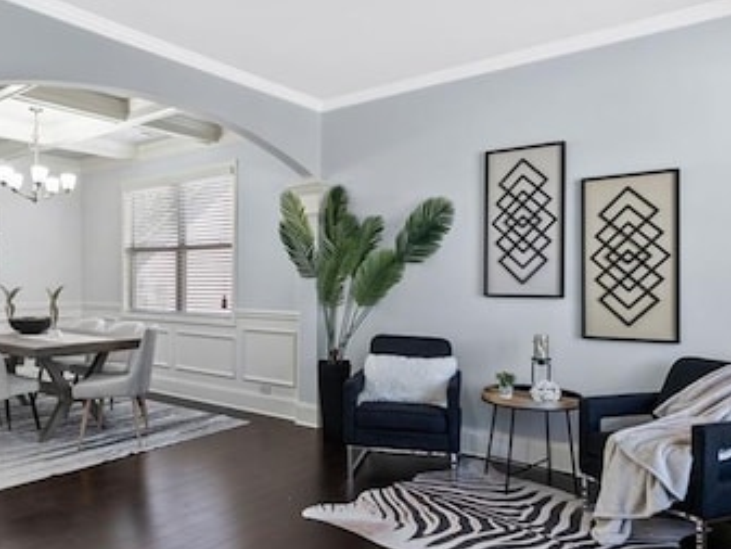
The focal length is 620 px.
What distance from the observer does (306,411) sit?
5.24 m

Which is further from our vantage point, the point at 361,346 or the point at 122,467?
the point at 361,346

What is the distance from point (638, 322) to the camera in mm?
3976

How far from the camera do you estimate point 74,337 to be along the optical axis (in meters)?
4.78

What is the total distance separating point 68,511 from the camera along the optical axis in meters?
3.07

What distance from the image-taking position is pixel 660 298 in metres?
3.91

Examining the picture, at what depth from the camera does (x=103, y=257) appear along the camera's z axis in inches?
287

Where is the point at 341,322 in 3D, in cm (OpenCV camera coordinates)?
(-23, 41, 521)

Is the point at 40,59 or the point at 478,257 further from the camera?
the point at 478,257

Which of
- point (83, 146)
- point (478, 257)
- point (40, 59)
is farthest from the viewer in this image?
point (83, 146)

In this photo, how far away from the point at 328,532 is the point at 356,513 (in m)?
0.30

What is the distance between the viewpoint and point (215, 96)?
4.18m

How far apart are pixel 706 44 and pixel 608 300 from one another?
1509mm

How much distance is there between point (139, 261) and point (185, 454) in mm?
3379

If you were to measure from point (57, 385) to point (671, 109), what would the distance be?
447cm

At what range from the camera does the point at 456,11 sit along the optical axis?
3662mm

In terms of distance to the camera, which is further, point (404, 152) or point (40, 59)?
point (404, 152)

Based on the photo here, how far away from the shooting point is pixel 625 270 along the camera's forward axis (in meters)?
4.02

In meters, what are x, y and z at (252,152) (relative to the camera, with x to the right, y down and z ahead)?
(-1.13, -1.17, 5.97)

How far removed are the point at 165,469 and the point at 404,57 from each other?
10.4 feet

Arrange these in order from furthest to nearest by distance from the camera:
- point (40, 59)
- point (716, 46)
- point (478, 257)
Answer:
1. point (478, 257)
2. point (716, 46)
3. point (40, 59)

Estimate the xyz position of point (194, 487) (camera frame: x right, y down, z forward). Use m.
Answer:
(-1.04, 1.29, 3.56)

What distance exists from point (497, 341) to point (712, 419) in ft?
4.93
